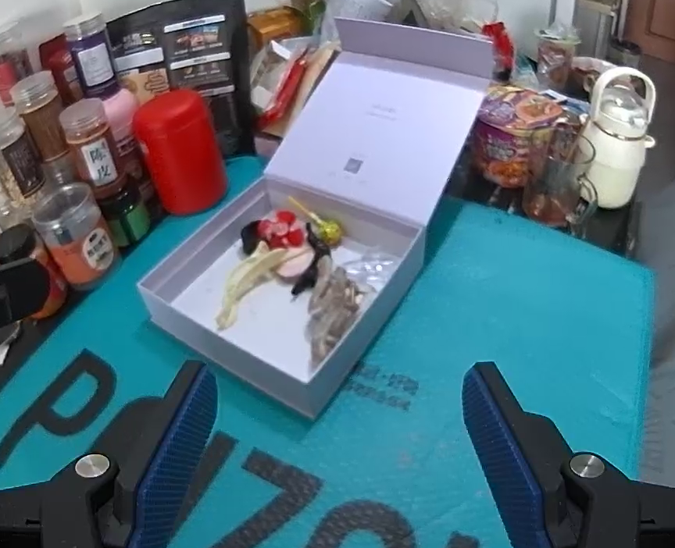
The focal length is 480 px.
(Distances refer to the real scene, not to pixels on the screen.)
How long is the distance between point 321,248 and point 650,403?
1.497ft

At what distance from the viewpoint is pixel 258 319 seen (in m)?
0.503

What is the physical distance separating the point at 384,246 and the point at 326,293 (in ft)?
0.374

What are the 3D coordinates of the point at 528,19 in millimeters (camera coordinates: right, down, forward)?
(451, -592, 951)

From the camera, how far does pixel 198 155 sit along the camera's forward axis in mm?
592

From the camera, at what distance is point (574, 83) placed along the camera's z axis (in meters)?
0.820

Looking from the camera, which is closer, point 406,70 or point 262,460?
point 262,460

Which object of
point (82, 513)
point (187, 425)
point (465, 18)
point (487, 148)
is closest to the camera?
point (82, 513)

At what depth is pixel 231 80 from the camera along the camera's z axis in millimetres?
623

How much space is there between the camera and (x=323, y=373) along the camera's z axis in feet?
1.315

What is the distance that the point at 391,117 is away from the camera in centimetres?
56.2

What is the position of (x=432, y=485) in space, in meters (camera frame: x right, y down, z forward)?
(0.078, 0.177, 0.368)

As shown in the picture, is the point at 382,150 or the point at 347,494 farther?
the point at 382,150

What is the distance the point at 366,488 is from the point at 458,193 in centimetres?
42.2

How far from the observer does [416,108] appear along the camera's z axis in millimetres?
557

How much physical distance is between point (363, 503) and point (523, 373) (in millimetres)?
194

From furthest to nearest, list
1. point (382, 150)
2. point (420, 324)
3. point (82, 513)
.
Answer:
point (382, 150), point (420, 324), point (82, 513)

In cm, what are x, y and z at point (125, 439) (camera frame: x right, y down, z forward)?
(-4.4, 3.5, 8.9)

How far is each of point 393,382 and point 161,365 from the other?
9.23 inches

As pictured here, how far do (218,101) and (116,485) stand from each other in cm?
64.1

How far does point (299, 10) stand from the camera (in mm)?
776

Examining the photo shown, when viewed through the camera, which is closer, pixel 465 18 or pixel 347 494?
pixel 347 494

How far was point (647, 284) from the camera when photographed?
0.470m
